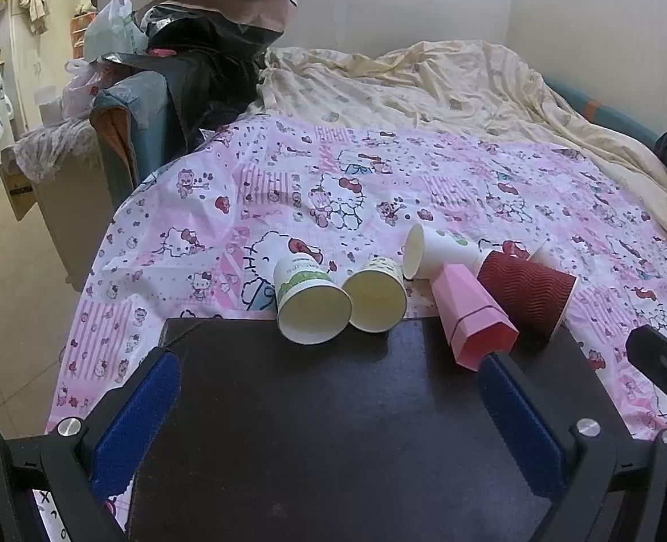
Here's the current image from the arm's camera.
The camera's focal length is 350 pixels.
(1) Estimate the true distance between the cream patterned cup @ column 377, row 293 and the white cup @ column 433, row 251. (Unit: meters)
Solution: 0.097 m
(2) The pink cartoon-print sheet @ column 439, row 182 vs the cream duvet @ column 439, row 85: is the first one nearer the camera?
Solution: Yes
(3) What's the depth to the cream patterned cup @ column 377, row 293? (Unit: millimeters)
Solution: 348 mm
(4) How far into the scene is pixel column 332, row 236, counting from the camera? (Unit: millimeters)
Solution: 501 mm
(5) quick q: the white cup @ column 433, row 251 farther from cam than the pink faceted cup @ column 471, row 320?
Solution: Yes
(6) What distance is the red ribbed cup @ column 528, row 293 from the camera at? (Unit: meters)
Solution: 0.357 m
